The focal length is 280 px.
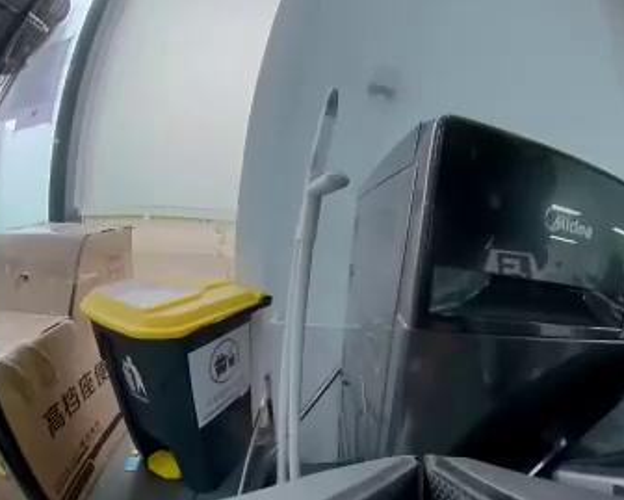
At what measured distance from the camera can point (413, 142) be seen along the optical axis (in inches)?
7.80

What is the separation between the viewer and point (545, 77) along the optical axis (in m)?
0.818

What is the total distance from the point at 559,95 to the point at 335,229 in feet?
3.488

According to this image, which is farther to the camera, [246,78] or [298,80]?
[246,78]

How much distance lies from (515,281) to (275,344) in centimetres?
82.9

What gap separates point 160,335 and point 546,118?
55.80 inches

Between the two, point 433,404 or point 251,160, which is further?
point 251,160

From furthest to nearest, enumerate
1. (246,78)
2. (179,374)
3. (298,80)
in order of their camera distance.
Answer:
(246,78), (298,80), (179,374)

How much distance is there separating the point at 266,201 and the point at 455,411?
2.716 feet

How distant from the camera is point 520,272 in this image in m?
0.150

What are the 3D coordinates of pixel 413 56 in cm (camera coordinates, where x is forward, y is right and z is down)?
(85.3, 28.0, -66.4)

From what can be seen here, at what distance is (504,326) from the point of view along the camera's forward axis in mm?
154

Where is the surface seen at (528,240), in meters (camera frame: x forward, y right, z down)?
(0.148, 0.137, -0.013)

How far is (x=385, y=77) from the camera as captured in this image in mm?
867

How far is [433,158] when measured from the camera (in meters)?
0.157

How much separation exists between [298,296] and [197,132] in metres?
1.061

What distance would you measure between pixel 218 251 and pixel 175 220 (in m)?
0.236

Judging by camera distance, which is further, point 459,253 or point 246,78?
point 246,78

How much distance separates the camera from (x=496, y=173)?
150 mm

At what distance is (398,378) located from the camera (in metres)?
0.172

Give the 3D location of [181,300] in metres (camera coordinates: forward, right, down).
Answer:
(0.713, -0.326, 0.111)

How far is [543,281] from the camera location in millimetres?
148

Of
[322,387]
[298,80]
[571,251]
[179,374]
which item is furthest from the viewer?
[298,80]
